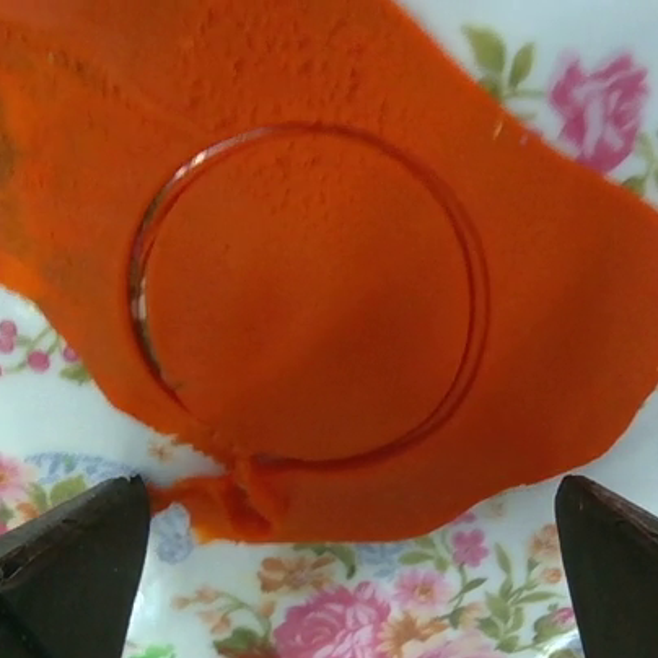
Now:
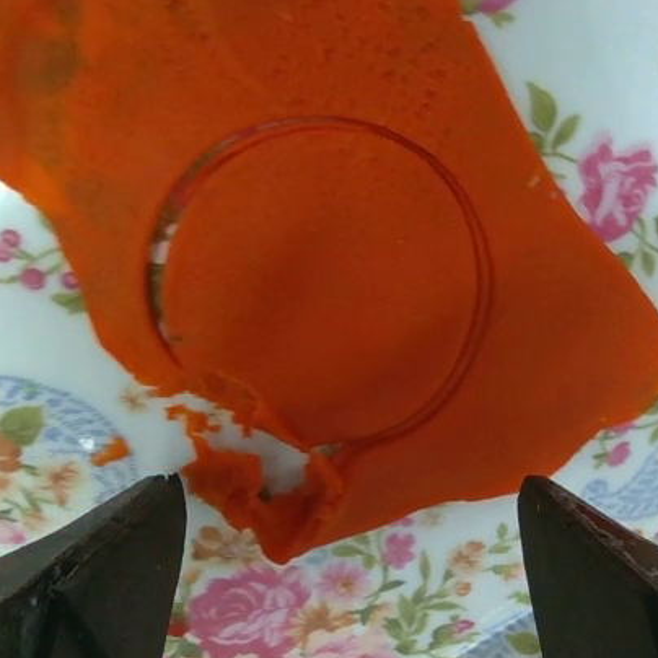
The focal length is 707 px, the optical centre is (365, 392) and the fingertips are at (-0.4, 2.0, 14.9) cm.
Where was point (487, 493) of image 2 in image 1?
[547, 472]
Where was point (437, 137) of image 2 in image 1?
[375, 116]
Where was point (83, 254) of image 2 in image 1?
[73, 327]
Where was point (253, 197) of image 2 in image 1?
[209, 231]
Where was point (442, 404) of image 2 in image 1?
[466, 391]
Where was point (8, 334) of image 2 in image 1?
[33, 416]
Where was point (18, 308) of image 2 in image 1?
[34, 391]
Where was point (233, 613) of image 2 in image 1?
[319, 637]
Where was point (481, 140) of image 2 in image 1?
[424, 105]
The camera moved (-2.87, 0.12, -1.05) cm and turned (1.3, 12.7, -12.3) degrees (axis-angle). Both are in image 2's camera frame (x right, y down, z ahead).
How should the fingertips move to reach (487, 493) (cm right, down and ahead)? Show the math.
Same point in image 1: (547, 472)
Lens distortion: small
Without the rotation = (547, 472) rotated by (-1.3, -12.7, 12.3) degrees = (366, 505)
Disparity in x = 366 − 487 = -121 px
Pixels from centre = 366 − 365 = 1 px
Depth = (focal length × move right − pixels from centre × move ahead) ÷ disparity = (707 × (-2.87) − 1 × (-1.05)) ÷ (-121) = (-2029.09 − (-1.05)) ÷ (-121) = -2028.04 ÷ (-121) = 16.8 cm
Right of the camera = (x − centre x) × depth ÷ focal length = (487 − 365) × 16.8 ÷ 707 = 2.9 cm
Down from the camera = (y − centre y) × depth ÷ focal length = (493 − 392) × 16.8 ÷ 707 = 2.4 cm
Offset = (right, down, depth) − fingertips = (2.9, 2.4, 16.8) − (-0.4, 2.0, 14.9) = (3.3, 0.4, 1.9) cm
Is that point where the fingertips would close? maybe
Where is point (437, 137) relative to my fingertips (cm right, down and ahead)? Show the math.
Same point in image 1: (375, 116)
Lens distortion: small
Without the rotation = (375, 116) rotated by (-1.3, -12.7, 12.3) degrees = (276, 123)
Disparity in x = 276 − 437 = -161 px
Pixels from centre = 276 − 365 = -89 px
Depth = (focal length × move right − pixels from centre × move ahead) ÷ disparity = (707 × (-2.87) − (-89) × (-1.05)) ÷ (-161) = (-2029.09 − 93.45) ÷ (-161) = -2122.54 ÷ (-161) = 13.2 cm
Right of the camera = (x − centre x) × depth ÷ focal length = (437 − 365) × 13.2 ÷ 707 = 1.3 cm
Down from the camera = (y − centre y) × depth ÷ focal length = (137 − 392) × 13.2 ÷ 707 = -4.8 cm
Offset = (right, down, depth) − fingertips = (1.3, -4.8, 13.2) − (-0.4, 2.0, 14.9) = (1.7, -6.8, -1.7) cm
Is that point where the fingertips would close? no
